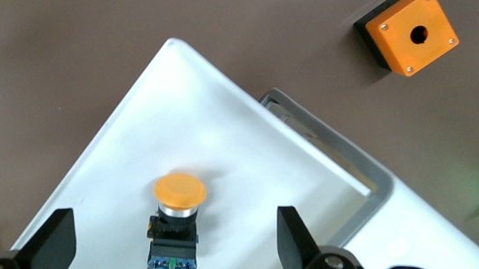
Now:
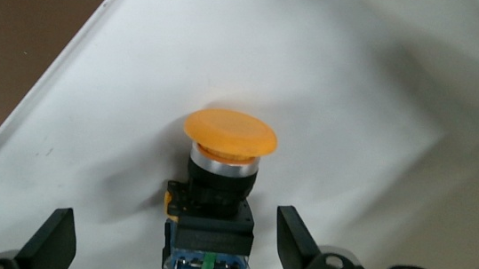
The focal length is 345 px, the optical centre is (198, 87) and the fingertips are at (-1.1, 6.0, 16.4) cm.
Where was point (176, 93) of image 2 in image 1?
[152, 165]
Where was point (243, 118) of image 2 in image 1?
[190, 179]
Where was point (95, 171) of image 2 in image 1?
[107, 212]
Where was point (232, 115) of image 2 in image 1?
[184, 178]
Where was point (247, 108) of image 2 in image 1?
[193, 172]
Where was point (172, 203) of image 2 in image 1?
[150, 230]
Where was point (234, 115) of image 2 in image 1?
[185, 178]
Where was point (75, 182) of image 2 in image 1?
[96, 218]
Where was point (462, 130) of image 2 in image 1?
[331, 178]
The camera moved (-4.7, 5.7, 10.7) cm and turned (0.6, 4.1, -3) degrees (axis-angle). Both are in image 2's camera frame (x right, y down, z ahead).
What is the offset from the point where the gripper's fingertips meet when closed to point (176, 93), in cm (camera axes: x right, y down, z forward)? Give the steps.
Same point in image 1: (152, 165)
Lens distortion: small
Without the rotation = (152, 165) rotated by (-0.6, -4.1, 3) degrees = (122, 167)
Disparity in y = 167 - 93 = 74 px
Pixels from centre = 167 - 87 = 80 px
Depth = (focal length · move down - pixels from centre · move ahead) / disparity = (345 · 5.7 - 80 · 10.7) / 74 = (1966.5 - 856) / 74 = 1110.5 / 74 = 15.0 cm
Right of the camera = (x - centre x) · depth / focal length = (176 - 198) · 15.0 / 345 = -1.0 cm
Down from the camera = (y - centre y) · depth / focal length = (93 - 87) · 15.0 / 345 = 0.3 cm
From the fingertips = (right, down, depth) - fingertips = (-1.0, 0.3, 15.0) - (-1.1, 6.0, 16.4) = (0.1, -5.7, -1.4) cm
Would closing now pinch that exact spot? no
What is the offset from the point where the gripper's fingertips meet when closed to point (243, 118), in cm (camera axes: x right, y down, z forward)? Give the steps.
Same point in image 1: (190, 179)
Lens distortion: small
Without the rotation = (190, 179) rotated by (-0.6, -4.1, 3) degrees = (160, 182)
Disparity in x = 160 - 243 = -83 px
Pixels from centre = 160 - 198 = -38 px
Depth = (focal length · move right - pixels from centre · move ahead) / disparity = (345 · (-4.7) - (-38) · 10.7) / (-83) = (-1621.5 - (-406.6)) / (-83) = -1214.9 / (-83) = 14.6 cm
Right of the camera = (x - centre x) · depth / focal length = (243 - 198) · 14.6 / 345 = 1.9 cm
Down from the camera = (y - centre y) · depth / focal length = (118 - 87) · 14.6 / 345 = 1.3 cm
From the fingertips = (right, down, depth) - fingertips = (1.9, 1.3, 14.6) - (-1.1, 6.0, 16.4) = (3.0, -4.7, -1.8) cm
Would closing now pinch that exact spot? no
